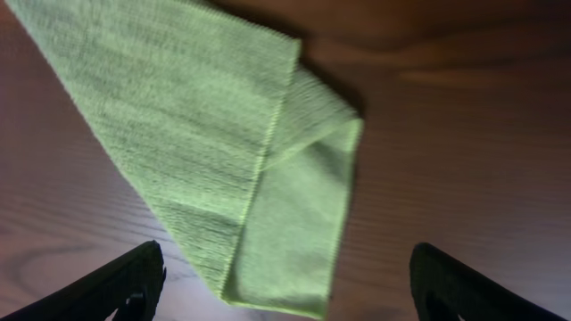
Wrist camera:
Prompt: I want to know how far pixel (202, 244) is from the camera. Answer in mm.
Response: 241 millimetres

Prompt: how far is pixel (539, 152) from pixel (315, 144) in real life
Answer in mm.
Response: 158 millimetres

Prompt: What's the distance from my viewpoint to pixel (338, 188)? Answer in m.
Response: 0.221 metres

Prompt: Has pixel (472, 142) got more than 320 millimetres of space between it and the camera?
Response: No

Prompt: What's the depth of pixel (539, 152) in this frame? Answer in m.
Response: 0.203 metres

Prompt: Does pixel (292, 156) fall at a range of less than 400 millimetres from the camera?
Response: Yes

